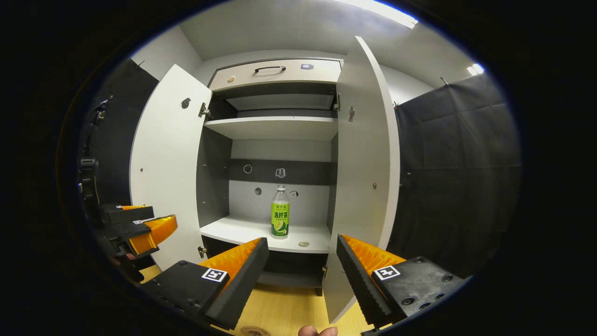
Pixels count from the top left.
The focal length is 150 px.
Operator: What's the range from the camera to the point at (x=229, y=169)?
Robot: 69 cm
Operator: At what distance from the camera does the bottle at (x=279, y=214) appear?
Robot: 47 cm
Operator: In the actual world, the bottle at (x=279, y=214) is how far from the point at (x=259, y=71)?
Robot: 58 cm
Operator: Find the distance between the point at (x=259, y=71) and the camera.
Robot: 41 cm
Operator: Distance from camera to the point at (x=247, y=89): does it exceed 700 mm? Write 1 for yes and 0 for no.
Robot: 0
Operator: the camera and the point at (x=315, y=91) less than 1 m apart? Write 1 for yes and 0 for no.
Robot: 1
